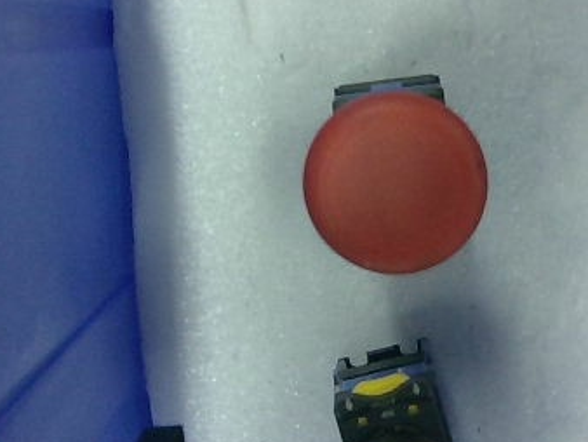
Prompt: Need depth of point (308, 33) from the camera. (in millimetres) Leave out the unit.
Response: 235

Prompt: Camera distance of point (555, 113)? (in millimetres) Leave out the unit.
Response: 234

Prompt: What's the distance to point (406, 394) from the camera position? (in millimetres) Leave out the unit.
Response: 221

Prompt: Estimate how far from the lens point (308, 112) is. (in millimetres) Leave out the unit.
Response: 240

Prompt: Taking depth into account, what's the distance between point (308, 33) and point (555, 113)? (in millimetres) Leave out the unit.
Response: 77

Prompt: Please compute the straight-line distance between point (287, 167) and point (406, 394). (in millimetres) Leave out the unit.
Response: 74

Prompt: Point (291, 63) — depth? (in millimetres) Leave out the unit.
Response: 238

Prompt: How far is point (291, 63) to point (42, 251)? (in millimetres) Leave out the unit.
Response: 89

